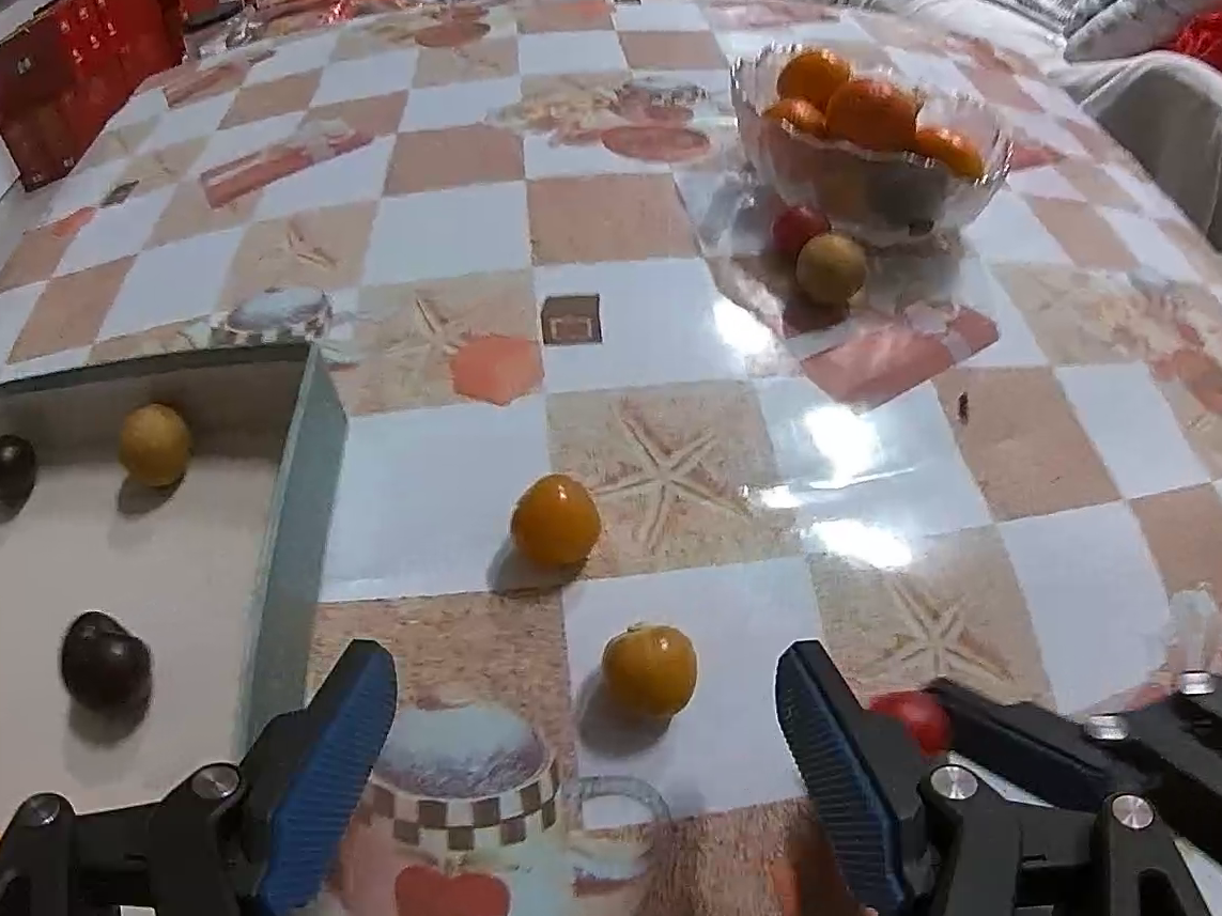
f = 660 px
Q1. Measure the width of the yellow-orange tomato at 557,525 from the image. Answer in a sentence.
A1. I'd put it at 2.2 cm.

Q2. Would the yellow fruit at 652,661 make it through a 5 cm-wide passage? (Y/N)
A2. Y

